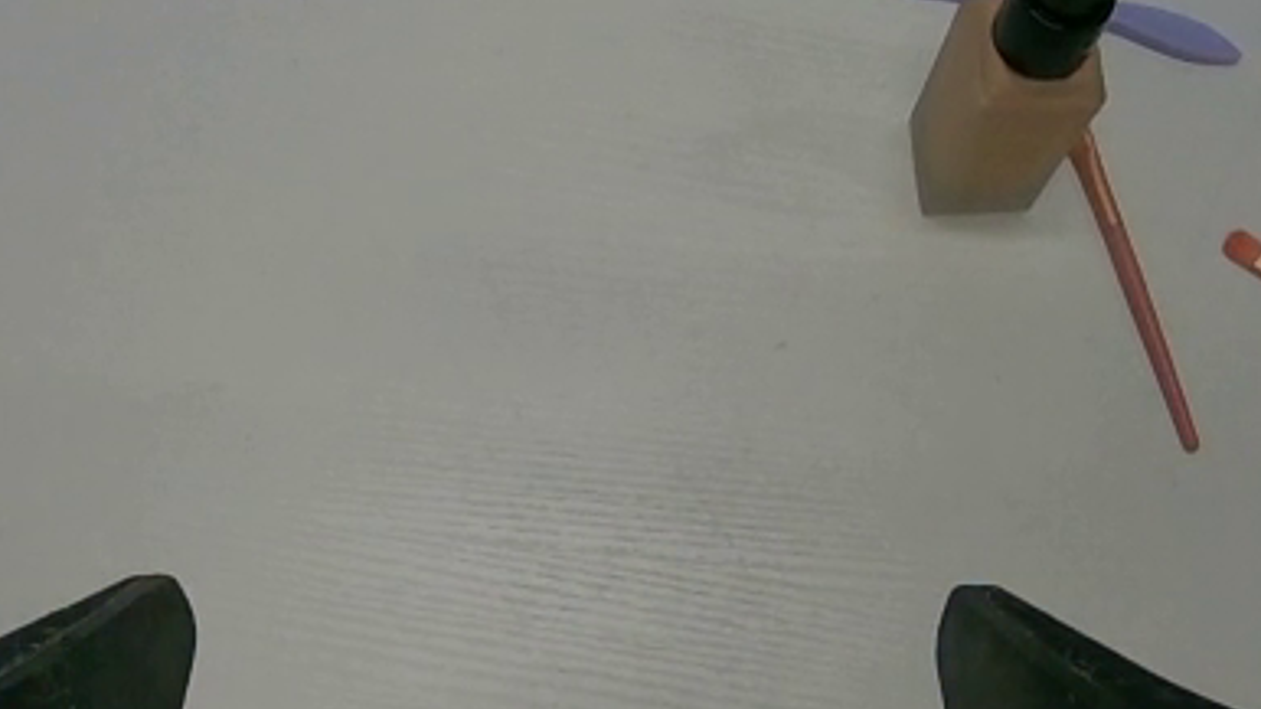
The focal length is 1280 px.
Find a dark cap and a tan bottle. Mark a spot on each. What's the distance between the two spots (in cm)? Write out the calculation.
Dark cap: pixel (1050, 24), depth ≈ 27.6 cm
Tan bottle: pixel (1011, 96), depth ≈ 29.7 cm
Gap across the image ≈ 1.0 cm
Depth gap = 29.7 - 27.6 = 2.1 cm
Distance = √(gap across the image² + depth gap²) = √(1.0² + 2.1²) = 2.3 cm
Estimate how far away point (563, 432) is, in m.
0.346
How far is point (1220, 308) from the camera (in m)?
0.352
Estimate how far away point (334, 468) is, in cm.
34.5
